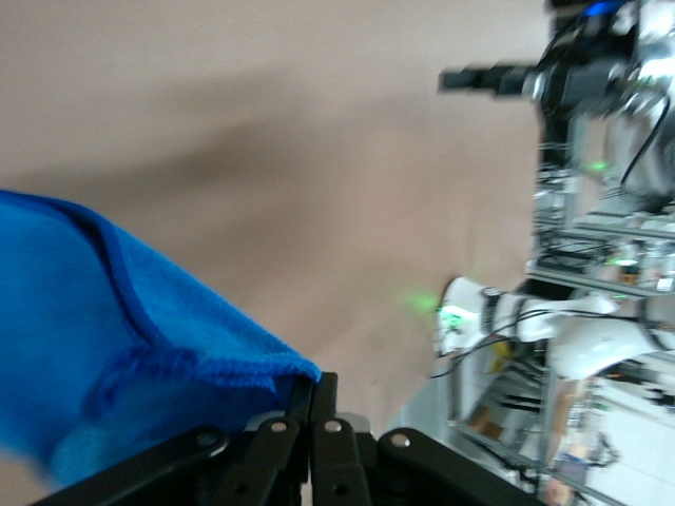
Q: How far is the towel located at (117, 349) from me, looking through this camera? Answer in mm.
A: 160mm from the camera.
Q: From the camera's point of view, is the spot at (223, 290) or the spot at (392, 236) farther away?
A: The spot at (392, 236) is the more distant one.
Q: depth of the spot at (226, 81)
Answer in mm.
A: That's 535mm.
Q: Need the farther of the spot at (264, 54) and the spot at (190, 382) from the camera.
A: The spot at (264, 54) is the more distant one.
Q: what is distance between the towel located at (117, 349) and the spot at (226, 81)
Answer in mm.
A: About 466mm.
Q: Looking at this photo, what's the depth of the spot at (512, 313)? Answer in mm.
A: Looks like 1049mm.
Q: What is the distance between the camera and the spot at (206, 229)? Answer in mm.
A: It's about 553mm away.
